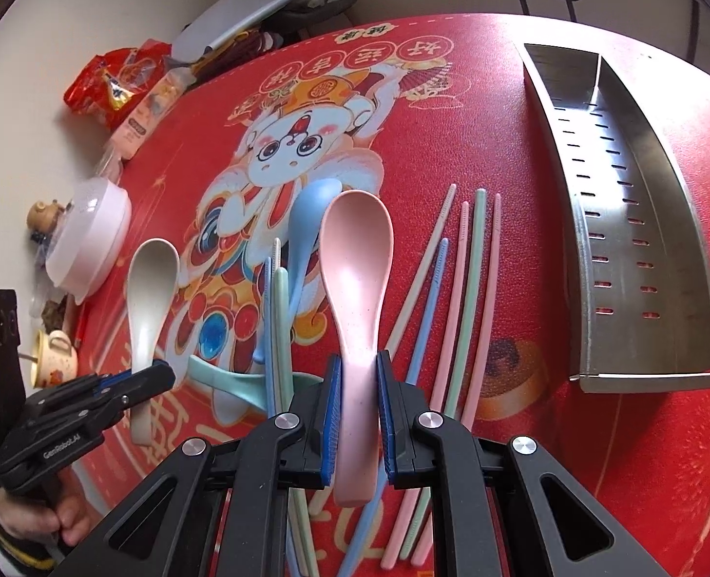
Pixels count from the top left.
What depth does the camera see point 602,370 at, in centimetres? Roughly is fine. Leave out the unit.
12
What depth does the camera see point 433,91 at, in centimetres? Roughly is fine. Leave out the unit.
23
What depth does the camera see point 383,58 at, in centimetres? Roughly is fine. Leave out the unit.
29
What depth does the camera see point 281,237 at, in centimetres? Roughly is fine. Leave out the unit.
23
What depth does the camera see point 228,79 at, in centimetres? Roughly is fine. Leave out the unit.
47
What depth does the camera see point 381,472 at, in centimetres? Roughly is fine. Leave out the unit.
14
